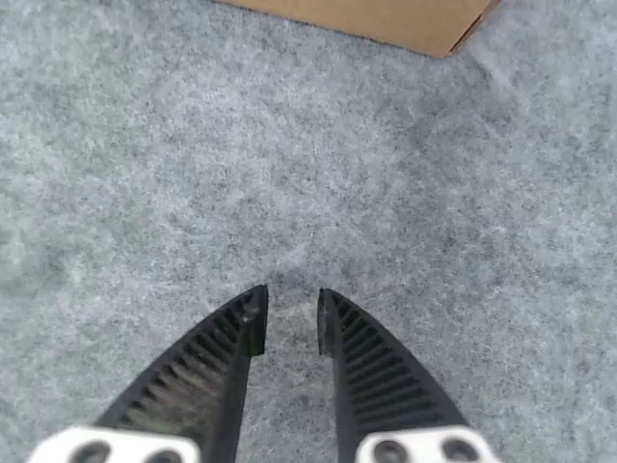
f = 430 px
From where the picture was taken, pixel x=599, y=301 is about 15.8 centimetres away.
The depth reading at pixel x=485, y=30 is 16.6 centimetres.
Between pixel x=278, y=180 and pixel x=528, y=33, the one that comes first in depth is pixel x=278, y=180.
